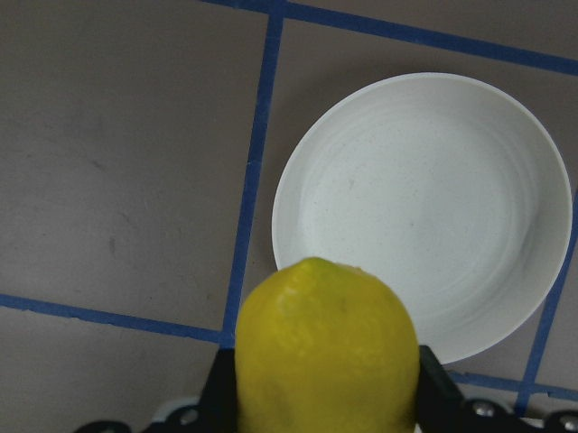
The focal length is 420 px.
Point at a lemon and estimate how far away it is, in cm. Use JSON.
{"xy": [328, 351], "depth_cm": 11.5}
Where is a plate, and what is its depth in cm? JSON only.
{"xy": [428, 182], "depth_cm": 29.5}
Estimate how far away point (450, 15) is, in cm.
27.6
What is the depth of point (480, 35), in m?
0.28
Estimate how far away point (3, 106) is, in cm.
28.9
